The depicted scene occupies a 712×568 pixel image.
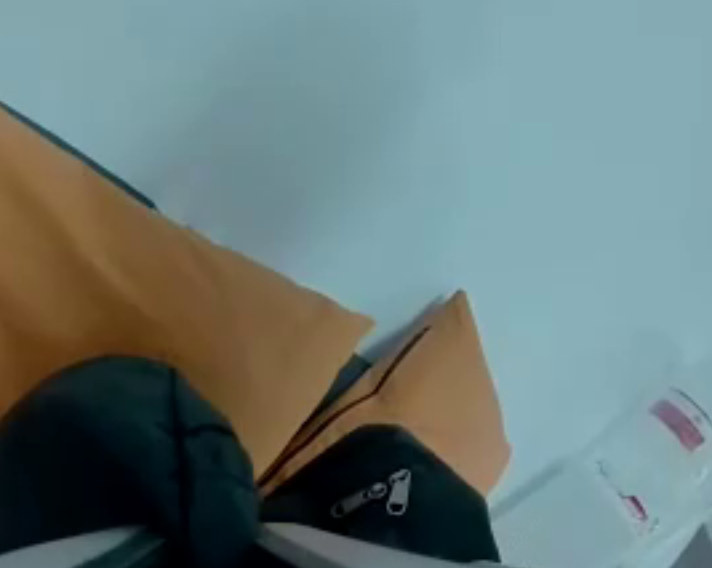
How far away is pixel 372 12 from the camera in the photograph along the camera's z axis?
0.452 meters

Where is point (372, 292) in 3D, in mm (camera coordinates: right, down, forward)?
(24, 12, 623)

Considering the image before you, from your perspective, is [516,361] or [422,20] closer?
[422,20]

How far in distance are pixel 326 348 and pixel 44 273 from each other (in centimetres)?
29.0

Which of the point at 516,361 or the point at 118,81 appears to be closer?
the point at 118,81

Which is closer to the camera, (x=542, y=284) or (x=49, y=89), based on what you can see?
(x=49, y=89)

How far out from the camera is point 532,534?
1168mm

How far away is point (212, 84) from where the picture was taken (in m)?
0.416

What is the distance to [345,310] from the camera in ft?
1.557

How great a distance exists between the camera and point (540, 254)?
2.374 ft

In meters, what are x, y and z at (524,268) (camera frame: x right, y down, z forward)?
(0.289, -0.030, 0.722)

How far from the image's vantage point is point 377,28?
46.3 centimetres

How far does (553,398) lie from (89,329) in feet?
3.312

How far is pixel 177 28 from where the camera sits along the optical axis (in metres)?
0.375

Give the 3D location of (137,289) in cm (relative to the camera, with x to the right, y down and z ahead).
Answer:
(-16.1, 0.1, 27.1)

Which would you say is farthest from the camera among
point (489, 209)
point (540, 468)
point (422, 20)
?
point (540, 468)

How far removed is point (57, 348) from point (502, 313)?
2.313 feet

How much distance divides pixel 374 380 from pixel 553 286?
40.7 centimetres

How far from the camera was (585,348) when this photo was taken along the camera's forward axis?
3.007 feet

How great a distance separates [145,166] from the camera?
421 mm

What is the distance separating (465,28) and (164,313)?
0.508 m

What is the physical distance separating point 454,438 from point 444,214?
332mm

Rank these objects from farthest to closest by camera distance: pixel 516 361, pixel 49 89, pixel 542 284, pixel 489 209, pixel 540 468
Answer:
pixel 540 468 → pixel 516 361 → pixel 542 284 → pixel 489 209 → pixel 49 89
